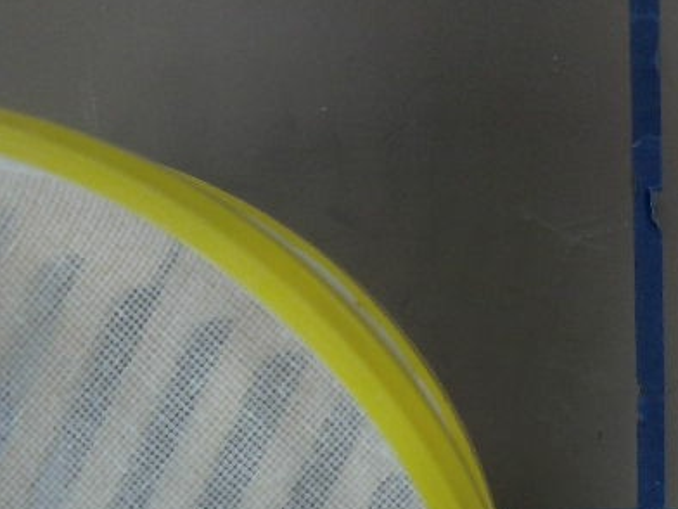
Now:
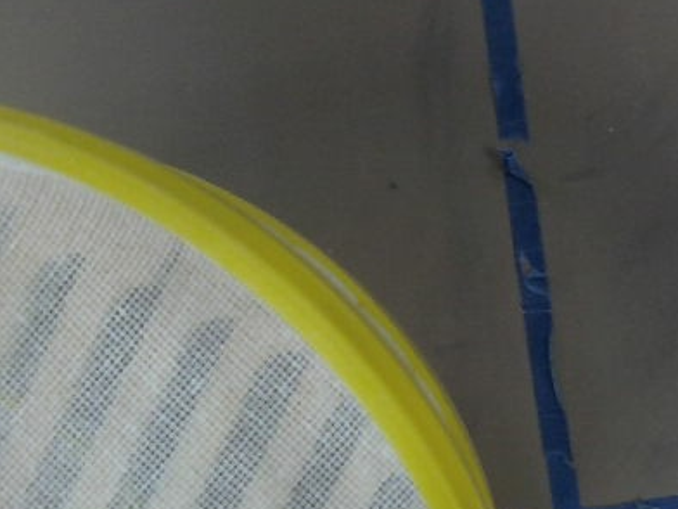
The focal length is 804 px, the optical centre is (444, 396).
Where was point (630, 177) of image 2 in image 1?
hidden
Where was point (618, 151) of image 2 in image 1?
hidden
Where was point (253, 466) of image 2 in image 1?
moved
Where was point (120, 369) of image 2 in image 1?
moved
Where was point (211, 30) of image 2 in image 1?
out of view
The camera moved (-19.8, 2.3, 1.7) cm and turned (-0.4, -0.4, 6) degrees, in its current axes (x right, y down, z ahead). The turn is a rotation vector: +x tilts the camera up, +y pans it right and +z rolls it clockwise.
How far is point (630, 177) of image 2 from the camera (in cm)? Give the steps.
Match in image 1: hidden, so can't triangulate
Estimated depth ≈ 27.2 cm
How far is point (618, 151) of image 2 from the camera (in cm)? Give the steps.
Match in image 1: hidden, so can't triangulate
Estimated depth ≈ 27.1 cm
